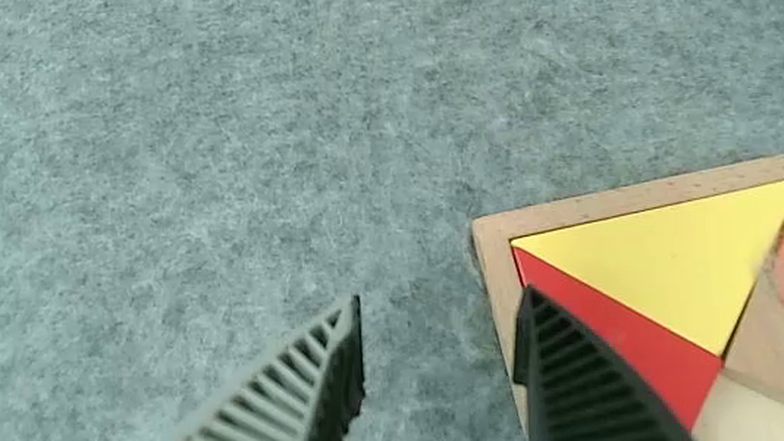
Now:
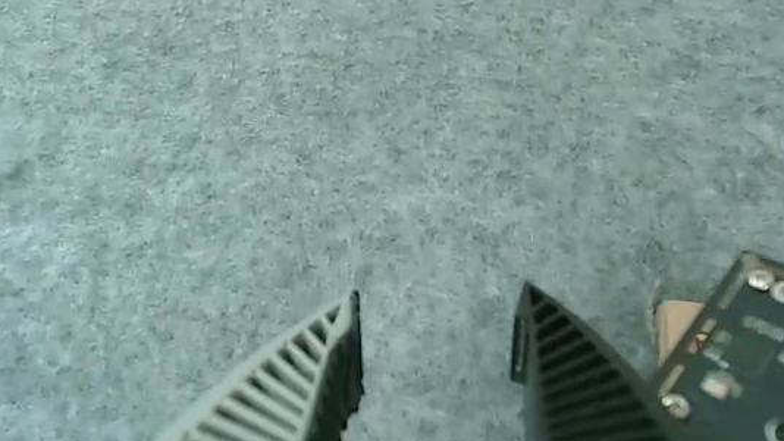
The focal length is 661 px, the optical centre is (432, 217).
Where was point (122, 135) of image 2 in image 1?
out of view
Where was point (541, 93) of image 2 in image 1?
[322, 76]
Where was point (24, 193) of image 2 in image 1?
out of view
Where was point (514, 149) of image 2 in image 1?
[308, 140]
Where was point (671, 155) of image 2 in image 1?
[463, 97]
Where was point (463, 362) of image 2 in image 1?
hidden
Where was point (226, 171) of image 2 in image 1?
[15, 256]
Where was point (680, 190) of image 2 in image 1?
[479, 129]
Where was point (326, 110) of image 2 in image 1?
[106, 161]
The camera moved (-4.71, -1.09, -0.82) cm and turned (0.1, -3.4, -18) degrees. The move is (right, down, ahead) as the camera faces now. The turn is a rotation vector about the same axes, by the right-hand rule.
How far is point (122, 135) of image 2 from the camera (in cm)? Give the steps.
Match in image 1: out of view, so can't triangulate
Depth ≈ 23.4 cm
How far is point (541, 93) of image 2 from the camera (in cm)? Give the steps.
Match in image 1: (322, 76)
Lens distortion: small
With the camera's turn undone = (322, 76) rotated by (-0.1, 3.4, 18) degrees = (410, 57)
Disparity in x = 410 − 541 = -131 px
Pixels from centre = 410 − 432 = -22 px
Depth = (focal length × move right − pixels from centre × move ahead) ÷ disparity = (661 × (-4.71) − (-22) × (-0.82)) ÷ (-131) = (-3113.31 − 18.04) ÷ (-131) = -3131.35 ÷ (-131) = 23.9 cm
